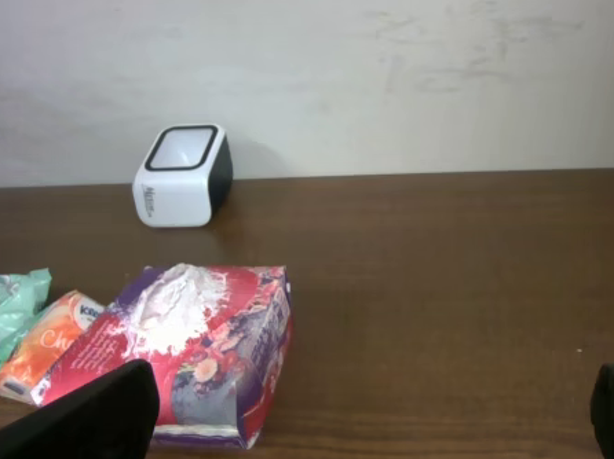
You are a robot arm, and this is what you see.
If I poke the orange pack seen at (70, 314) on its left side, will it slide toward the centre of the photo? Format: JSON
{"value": "yes"}
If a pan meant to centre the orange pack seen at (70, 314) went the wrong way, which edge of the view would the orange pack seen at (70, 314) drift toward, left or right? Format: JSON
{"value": "left"}
